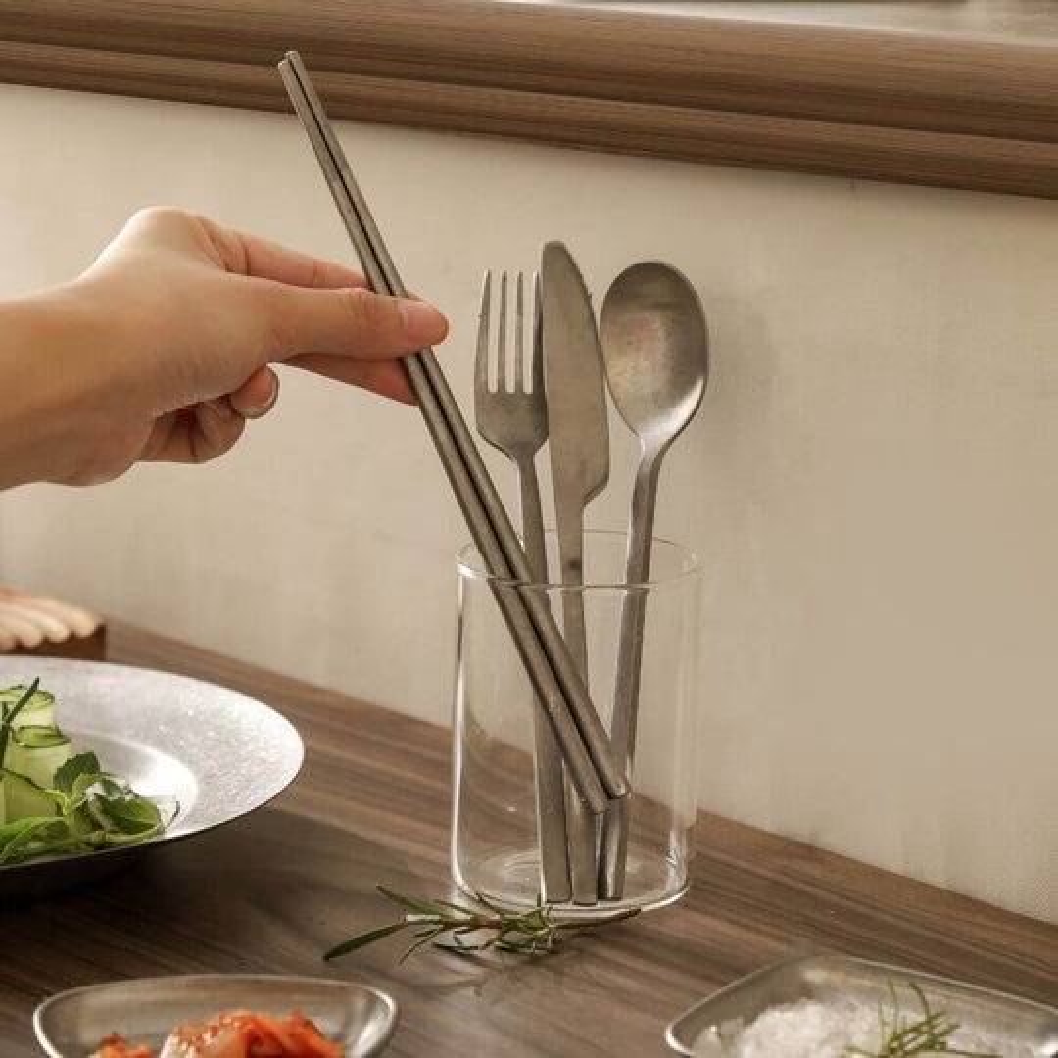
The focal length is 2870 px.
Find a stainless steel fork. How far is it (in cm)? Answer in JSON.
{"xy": [522, 449], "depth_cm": 83.0}
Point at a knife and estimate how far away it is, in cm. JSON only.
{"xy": [577, 484], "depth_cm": 82.8}
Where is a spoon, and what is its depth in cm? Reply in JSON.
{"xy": [653, 414], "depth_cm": 85.8}
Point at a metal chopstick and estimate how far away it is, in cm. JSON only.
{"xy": [473, 486], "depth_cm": 80.1}
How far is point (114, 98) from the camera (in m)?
1.045
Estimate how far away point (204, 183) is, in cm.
102.0
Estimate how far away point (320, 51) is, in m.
0.932
